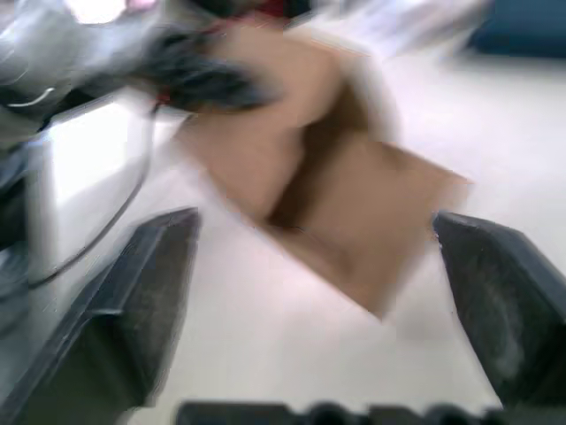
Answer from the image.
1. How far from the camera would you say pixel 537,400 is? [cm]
Approximately 6.3 cm
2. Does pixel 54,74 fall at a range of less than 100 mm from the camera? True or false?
False
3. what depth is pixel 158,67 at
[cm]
Approximately 21.7 cm
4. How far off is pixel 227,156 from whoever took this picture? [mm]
Approximately 216 mm
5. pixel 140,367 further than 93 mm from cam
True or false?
False
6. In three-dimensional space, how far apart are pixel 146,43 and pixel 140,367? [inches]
Approximately 8.6 in
